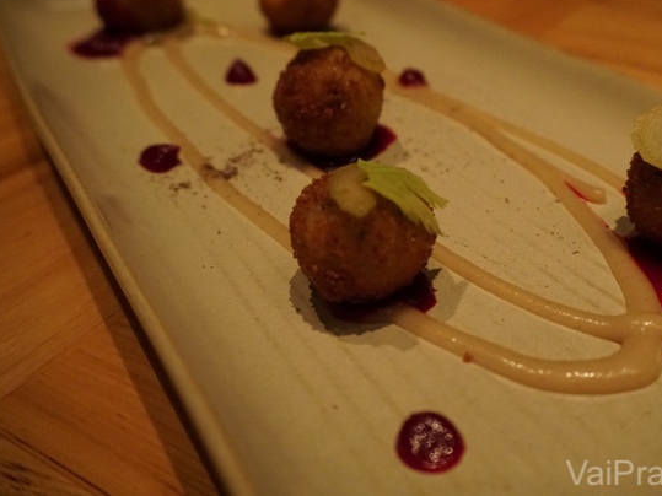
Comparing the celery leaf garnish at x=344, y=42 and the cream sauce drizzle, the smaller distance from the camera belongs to the cream sauce drizzle.
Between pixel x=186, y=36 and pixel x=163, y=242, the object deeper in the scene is pixel x=186, y=36.
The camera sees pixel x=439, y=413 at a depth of twenty-two centimetres.
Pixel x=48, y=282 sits twenty-seven centimetres from the camera.
